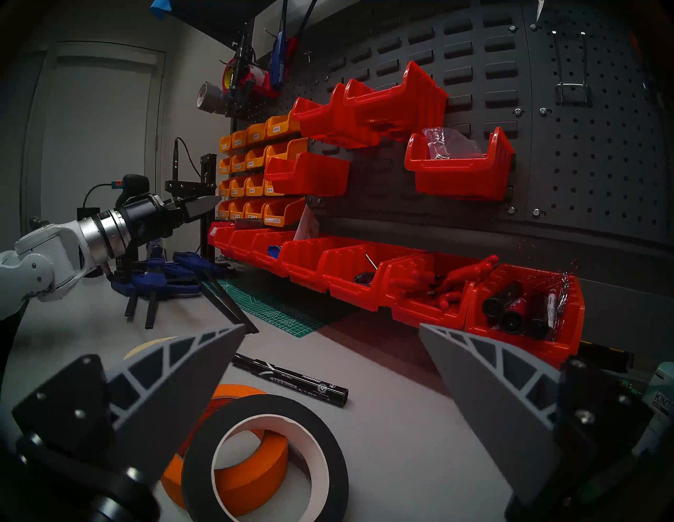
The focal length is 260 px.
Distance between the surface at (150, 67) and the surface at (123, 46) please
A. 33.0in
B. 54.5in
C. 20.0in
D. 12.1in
D
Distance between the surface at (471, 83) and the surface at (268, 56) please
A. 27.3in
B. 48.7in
A
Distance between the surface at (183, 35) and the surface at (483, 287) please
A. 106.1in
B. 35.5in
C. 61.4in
A
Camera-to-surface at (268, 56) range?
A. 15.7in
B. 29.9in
B
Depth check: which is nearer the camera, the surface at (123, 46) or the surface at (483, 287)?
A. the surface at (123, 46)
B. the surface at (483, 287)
B
